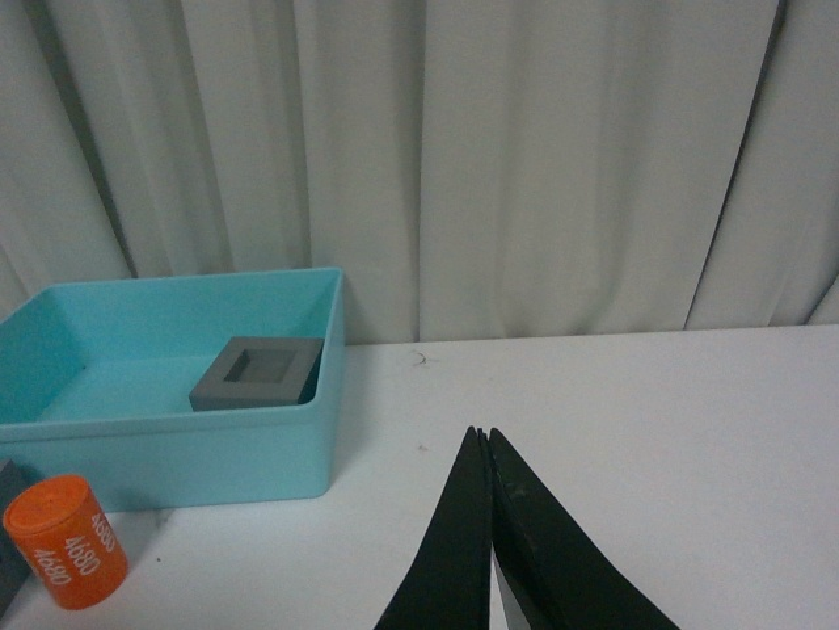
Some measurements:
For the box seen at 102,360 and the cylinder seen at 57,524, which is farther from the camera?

box

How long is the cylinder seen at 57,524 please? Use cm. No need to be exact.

9

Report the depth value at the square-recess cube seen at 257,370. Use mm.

453

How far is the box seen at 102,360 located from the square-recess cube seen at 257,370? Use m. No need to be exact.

0.26

